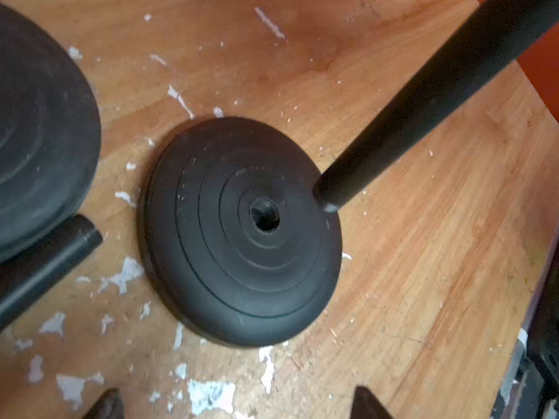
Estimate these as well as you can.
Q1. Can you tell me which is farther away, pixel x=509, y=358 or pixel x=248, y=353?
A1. pixel x=509, y=358

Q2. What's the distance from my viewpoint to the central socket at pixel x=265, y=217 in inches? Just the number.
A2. 7.4

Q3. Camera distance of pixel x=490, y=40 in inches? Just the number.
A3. 3.8

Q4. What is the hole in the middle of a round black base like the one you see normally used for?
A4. Fitting a pole or rod

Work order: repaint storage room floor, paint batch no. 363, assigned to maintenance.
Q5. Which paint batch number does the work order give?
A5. The work order gives paint batch number 363.

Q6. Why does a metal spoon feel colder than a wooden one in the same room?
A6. Metal conducts heat away from your hand faster than wood does.

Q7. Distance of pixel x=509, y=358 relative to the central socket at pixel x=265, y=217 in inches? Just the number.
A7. 9.2

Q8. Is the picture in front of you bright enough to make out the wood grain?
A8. Yes, it's bright enough

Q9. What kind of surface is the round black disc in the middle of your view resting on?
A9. A wooden surface

